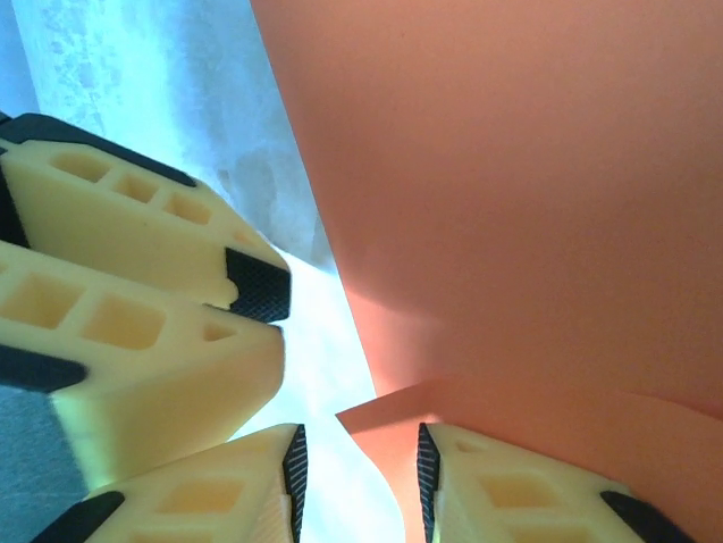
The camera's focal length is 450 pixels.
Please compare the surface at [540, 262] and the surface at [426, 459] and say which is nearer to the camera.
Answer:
The surface at [540, 262] is the nearer one.
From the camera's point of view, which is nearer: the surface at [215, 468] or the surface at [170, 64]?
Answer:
Going with the surface at [215, 468].
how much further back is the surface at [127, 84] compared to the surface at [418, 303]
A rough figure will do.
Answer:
5 in farther.
